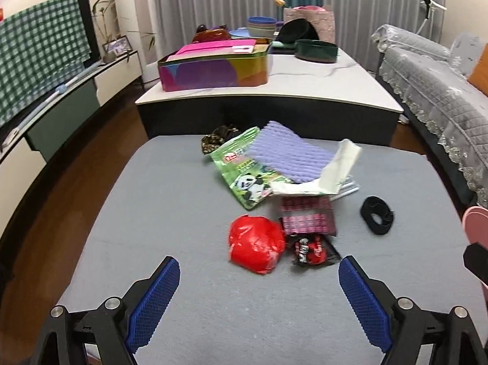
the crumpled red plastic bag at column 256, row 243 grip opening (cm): 7.3
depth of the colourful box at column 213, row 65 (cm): 37.8
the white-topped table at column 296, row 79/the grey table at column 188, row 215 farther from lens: white-topped table
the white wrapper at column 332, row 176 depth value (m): 0.284
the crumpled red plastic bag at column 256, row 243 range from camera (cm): 26.5
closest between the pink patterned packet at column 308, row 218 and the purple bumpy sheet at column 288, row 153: pink patterned packet
